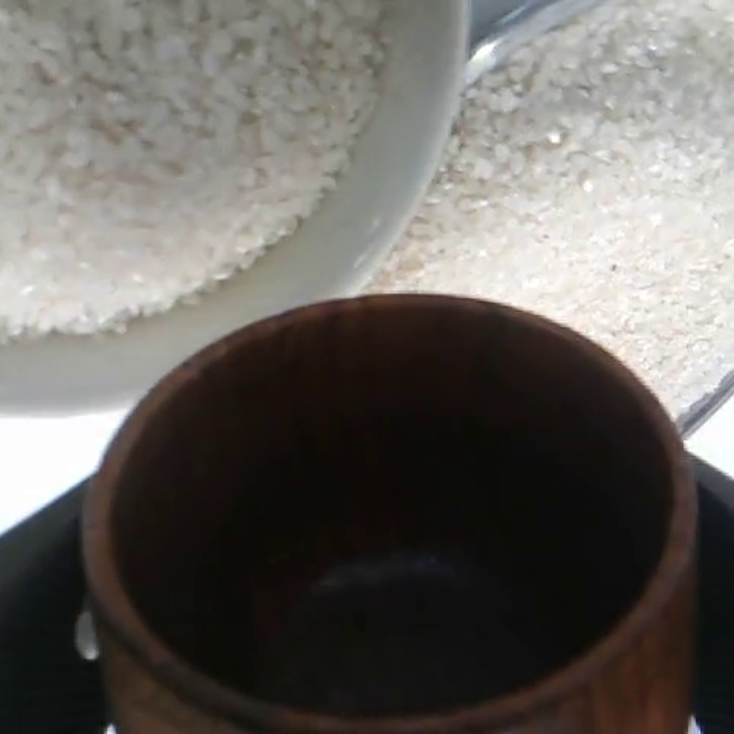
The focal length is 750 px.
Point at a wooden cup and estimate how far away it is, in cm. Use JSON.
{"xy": [390, 505], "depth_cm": 13.0}
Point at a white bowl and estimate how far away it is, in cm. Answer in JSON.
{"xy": [413, 167], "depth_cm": 15.4}
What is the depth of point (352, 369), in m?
0.118
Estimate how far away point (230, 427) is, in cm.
11.2
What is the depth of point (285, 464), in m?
0.121
